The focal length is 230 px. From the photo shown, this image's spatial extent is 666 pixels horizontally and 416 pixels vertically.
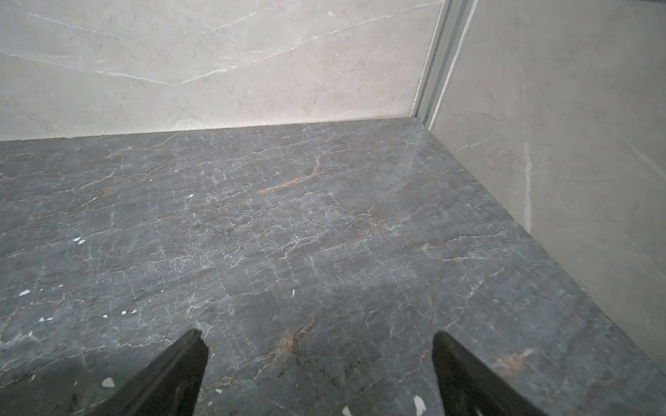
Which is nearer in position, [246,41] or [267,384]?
[267,384]

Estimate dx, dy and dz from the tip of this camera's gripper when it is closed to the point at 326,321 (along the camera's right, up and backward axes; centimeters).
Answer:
(0.6, -3.4, -9.2)

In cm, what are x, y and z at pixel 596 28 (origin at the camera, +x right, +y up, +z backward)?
(24.5, 14.9, -20.9)

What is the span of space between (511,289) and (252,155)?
33.4cm

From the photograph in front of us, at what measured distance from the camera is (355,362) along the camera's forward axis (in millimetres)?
167

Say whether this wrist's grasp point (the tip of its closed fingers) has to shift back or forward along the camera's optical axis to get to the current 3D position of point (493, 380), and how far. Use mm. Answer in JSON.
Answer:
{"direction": "back", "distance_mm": 28}

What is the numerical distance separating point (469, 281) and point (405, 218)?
83 mm

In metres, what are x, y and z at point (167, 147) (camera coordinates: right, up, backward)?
(-0.233, 0.085, -0.354)

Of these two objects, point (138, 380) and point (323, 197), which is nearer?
point (138, 380)

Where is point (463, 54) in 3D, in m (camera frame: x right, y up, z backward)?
(0.208, 0.209, -0.342)

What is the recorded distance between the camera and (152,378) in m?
0.068

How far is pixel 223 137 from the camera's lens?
1.245 ft

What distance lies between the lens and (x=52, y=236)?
235 mm

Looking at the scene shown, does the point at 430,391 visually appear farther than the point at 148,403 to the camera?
Yes

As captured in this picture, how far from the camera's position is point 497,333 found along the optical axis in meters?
0.182

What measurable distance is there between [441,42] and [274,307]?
0.431 m

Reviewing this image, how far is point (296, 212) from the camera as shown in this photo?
26.7cm

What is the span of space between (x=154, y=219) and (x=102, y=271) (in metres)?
0.062

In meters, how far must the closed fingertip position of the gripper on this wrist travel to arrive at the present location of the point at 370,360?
0.098

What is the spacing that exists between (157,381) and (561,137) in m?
0.355

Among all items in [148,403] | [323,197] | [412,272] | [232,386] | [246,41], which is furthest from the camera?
[246,41]

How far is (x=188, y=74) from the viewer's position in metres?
0.352

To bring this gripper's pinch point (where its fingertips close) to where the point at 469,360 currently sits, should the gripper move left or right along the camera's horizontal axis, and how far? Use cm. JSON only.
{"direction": "right", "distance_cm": 4.8}

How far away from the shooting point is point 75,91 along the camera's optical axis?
0.344 metres

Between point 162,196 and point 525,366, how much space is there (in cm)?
37.3

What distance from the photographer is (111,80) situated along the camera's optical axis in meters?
0.343

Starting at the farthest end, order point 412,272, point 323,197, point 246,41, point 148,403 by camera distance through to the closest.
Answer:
point 246,41
point 323,197
point 412,272
point 148,403
